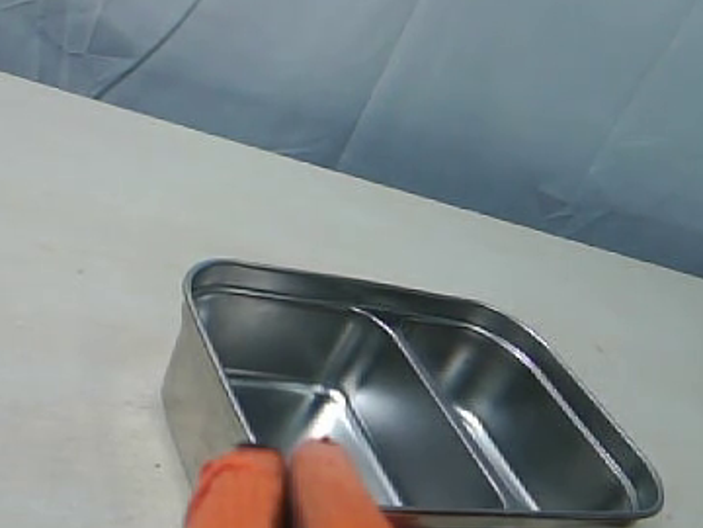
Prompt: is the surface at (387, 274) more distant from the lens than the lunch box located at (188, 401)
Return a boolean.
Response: True

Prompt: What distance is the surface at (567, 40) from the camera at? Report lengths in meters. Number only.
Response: 0.878

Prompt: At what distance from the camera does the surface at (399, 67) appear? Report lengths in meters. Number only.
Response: 0.847

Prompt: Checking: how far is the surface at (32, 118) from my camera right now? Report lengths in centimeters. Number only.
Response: 61.8

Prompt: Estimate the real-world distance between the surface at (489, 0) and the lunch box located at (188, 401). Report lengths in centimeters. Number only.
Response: 54.2

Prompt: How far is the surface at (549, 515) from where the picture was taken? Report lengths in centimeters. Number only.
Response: 41.6

